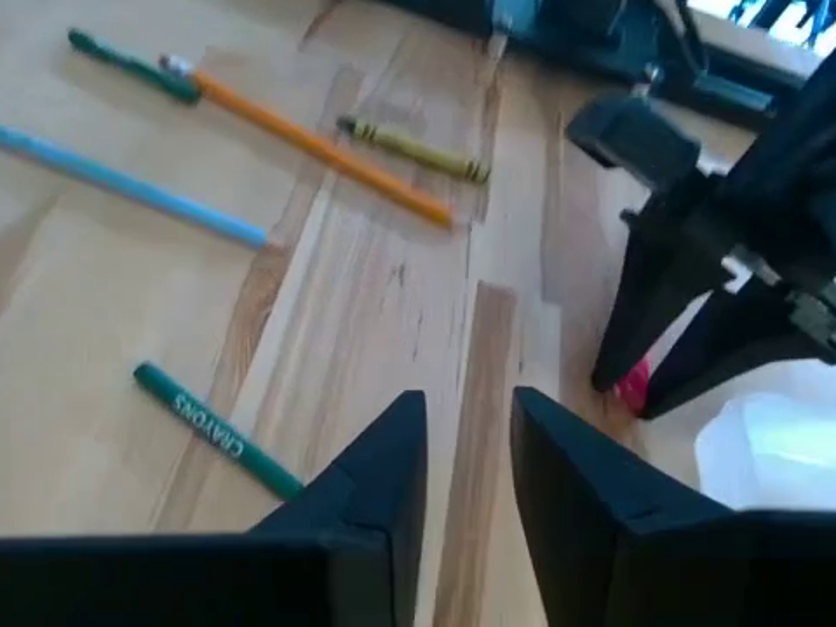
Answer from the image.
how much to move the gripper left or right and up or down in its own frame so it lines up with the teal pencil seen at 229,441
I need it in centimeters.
Left: 7.4 centimeters, down: 5.6 centimeters

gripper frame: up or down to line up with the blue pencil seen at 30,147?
Up

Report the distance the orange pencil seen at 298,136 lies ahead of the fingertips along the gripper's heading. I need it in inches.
Around 8.4 inches

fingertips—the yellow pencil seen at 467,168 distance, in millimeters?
Around 229 millimeters

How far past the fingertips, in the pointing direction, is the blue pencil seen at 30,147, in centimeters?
Around 16.4 centimeters

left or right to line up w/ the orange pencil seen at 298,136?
Left

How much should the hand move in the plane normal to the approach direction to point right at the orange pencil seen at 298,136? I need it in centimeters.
Left: 6.8 centimeters, up: 3.9 centimeters

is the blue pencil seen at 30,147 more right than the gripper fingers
No

